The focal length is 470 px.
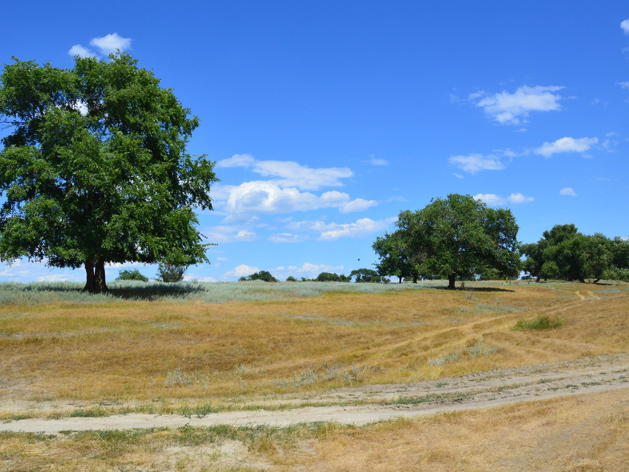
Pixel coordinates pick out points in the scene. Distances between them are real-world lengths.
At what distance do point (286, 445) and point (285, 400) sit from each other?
4.71 metres

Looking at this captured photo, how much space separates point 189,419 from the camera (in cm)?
1124

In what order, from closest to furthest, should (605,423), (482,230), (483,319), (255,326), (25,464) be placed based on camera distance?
(25,464), (605,423), (255,326), (483,319), (482,230)

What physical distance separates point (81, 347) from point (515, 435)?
18.1 m

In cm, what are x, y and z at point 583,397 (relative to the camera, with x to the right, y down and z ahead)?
(658, 397, 1179)

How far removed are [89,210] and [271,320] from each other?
18.1m

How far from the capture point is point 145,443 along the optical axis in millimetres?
9134

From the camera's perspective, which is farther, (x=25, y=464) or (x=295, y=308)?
(x=295, y=308)

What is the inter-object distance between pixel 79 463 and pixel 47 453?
0.91 metres

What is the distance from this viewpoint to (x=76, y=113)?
34.8 meters

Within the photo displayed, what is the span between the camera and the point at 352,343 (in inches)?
949

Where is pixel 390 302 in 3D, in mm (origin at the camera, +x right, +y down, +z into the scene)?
(6590, 5802, 41227)

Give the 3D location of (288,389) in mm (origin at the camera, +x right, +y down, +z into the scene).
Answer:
(-929, 5303, 16159)

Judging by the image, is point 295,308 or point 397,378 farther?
point 295,308

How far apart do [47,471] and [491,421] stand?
28.9ft

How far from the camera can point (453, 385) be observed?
1544cm

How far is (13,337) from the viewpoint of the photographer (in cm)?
2061

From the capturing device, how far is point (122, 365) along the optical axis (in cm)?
1903

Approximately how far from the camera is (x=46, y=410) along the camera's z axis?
12.5 meters

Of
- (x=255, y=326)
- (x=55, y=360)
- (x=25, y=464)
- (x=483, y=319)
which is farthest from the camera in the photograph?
(x=483, y=319)

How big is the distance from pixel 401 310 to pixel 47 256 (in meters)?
26.8

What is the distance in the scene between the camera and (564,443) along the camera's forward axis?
8778mm
